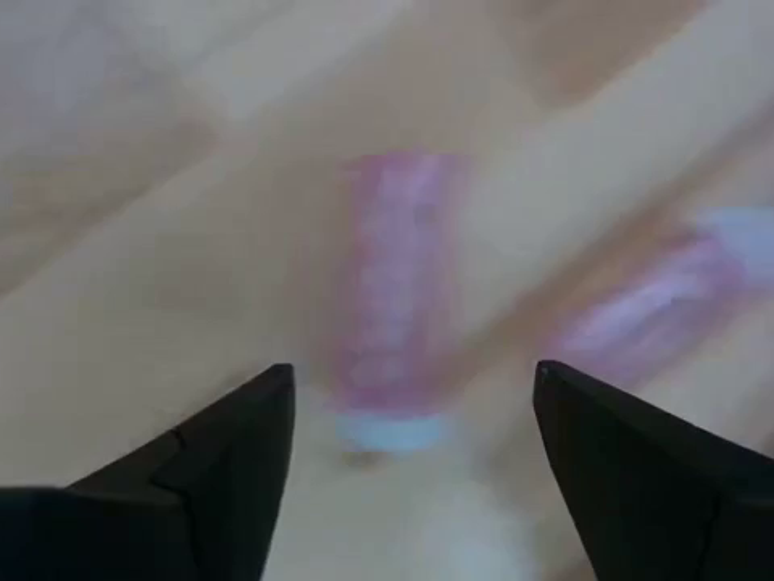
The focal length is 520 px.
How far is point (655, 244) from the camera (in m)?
0.15
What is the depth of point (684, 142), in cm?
14.7
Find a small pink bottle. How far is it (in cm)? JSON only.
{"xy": [391, 418], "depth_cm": 13.6}
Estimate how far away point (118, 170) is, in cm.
11.0
